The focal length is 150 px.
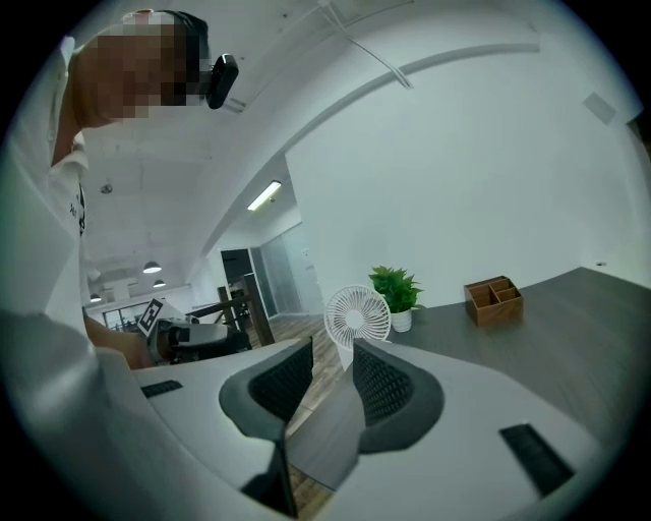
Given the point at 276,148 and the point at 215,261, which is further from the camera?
the point at 215,261

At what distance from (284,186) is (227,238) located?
2.143m

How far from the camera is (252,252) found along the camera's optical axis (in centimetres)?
422.9

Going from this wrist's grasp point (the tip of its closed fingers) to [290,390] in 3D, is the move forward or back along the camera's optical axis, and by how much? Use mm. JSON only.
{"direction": "back", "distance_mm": 30}

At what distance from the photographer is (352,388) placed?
0.365 metres

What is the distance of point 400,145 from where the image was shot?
658 mm

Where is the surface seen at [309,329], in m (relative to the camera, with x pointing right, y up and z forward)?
(-0.396, -1.313, 2.905)

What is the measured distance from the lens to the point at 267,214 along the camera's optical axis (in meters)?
3.811

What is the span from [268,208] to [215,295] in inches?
103.23

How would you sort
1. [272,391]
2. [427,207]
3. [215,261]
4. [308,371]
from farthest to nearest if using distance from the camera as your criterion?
[215,261], [427,207], [308,371], [272,391]

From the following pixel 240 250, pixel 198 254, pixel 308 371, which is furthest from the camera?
pixel 240 250

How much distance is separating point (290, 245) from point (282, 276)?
926mm

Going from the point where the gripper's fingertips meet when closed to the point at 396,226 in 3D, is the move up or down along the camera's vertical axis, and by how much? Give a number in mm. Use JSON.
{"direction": "up", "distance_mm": 245}

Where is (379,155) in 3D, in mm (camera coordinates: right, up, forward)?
(279, 600, 728)

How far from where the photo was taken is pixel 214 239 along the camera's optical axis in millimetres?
2371

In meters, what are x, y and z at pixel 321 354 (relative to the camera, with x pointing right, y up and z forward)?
(-0.102, -1.209, 1.857)

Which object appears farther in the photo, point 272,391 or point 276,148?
point 276,148

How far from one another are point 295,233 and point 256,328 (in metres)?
2.375

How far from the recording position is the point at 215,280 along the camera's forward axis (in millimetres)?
3345

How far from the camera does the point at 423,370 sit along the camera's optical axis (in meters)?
0.056

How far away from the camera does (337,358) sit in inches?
65.62

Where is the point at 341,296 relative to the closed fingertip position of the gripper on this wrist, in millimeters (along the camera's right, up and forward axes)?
(33, -21, 228)

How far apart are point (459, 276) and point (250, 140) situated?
6.955 feet

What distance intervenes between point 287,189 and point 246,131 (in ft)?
6.011

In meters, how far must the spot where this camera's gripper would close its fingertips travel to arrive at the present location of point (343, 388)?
0.412

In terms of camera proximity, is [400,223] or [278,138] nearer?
[400,223]

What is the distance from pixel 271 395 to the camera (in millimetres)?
63
